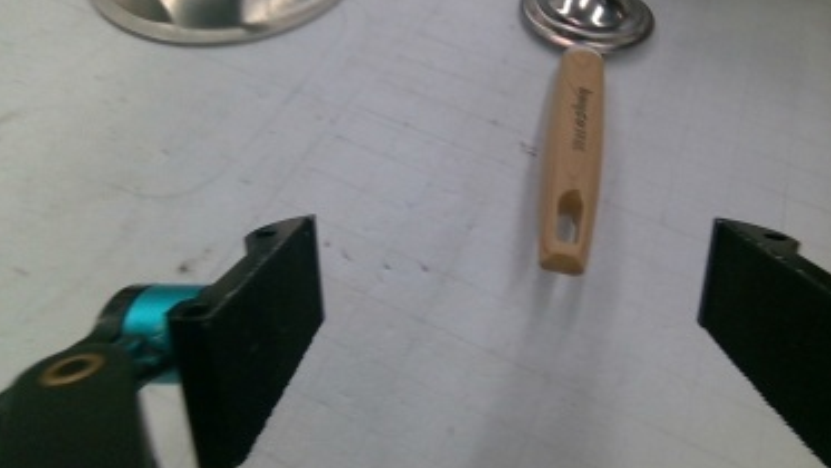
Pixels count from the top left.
For horizontal centring in the photo, must the wooden handle travel left or right?
=> left
The wooden handle narrower than 0.01 m? True or false?
=> false
In the displayed image, does the round shiny metal ladle bowl @ (582, 12) lie down or up relative to the wooden handle?
=> up
With the wrist camera held in place, toward which side should the round shiny metal ladle bowl @ (582, 12) be moved to centre it horizontally in the image?
=> left
